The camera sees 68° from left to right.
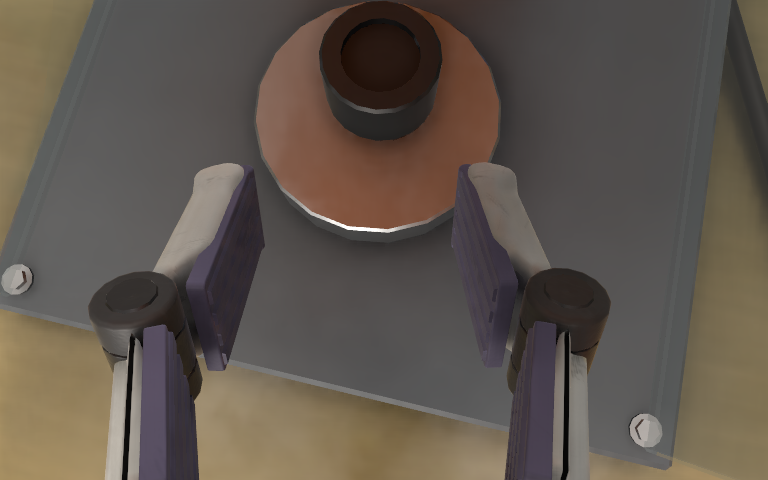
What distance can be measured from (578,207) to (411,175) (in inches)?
2.68

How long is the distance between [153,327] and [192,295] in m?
0.011

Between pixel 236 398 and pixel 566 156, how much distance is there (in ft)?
0.527

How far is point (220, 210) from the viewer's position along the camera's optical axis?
0.399ft

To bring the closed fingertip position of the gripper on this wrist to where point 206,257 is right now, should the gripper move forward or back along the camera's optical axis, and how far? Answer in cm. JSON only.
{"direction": "back", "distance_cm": 2.6}

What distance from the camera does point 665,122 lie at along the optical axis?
228mm

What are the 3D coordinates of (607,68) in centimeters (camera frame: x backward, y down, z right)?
(-23.2, -6.9, 9.0)

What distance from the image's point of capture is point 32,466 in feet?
0.728

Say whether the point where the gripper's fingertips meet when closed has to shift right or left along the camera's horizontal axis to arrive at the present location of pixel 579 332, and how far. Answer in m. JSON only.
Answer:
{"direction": "right", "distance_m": 0.040}

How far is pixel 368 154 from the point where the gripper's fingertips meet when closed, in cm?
7.4

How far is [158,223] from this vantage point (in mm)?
220

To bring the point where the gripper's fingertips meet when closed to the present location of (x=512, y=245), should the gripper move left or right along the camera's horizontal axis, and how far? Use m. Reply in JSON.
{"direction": "right", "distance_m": 0.032}

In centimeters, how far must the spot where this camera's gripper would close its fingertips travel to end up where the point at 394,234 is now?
7.0

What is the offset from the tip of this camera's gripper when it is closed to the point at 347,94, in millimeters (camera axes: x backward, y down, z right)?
(-46, -45, -5)

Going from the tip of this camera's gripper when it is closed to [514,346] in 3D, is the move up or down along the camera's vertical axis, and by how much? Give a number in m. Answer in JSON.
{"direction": "down", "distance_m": 0.022}

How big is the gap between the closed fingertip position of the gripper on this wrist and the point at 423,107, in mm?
72

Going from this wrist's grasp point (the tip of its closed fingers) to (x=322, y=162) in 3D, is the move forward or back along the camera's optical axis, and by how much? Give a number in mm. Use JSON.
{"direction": "forward", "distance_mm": 68}

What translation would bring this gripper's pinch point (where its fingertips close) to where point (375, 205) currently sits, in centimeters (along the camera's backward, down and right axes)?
(-6.4, -1.1, 0.3)

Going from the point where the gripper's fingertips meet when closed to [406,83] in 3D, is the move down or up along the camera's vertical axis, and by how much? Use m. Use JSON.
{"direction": "up", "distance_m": 0.049}

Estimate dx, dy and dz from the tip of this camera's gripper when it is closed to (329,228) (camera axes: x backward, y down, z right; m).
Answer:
(-0.076, -0.003, -0.014)
